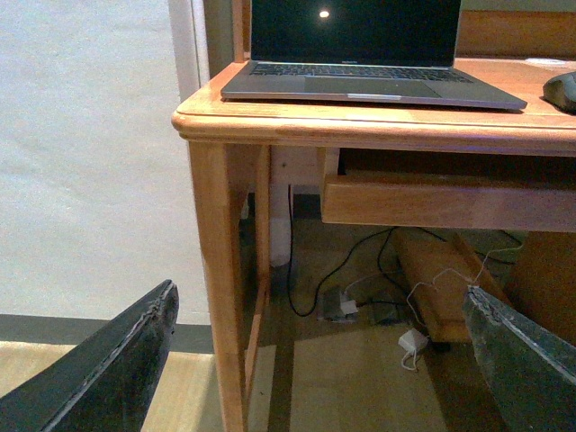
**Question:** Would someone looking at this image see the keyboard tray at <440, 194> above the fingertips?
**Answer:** Yes.

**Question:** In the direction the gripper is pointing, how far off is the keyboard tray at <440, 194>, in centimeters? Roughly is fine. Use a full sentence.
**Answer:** In the pointing direction, the distance still to close between the jaws and the keyboard tray at <440, 194> is 24 centimeters.

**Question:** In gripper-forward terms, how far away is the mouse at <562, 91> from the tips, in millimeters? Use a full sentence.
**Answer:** To be level with the mouse at <562, 91>, the gripper must still advance 308 millimeters.

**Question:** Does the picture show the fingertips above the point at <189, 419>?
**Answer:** Yes.

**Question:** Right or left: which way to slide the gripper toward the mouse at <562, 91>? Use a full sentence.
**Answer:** In this image, the mouse at <562, 91> sits on the gripper's right.

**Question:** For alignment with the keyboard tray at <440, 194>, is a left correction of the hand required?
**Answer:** no

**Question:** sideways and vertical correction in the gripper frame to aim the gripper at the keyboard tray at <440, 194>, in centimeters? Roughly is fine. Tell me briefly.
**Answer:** Move 14 centimeters to the right and 8 centimeters down.

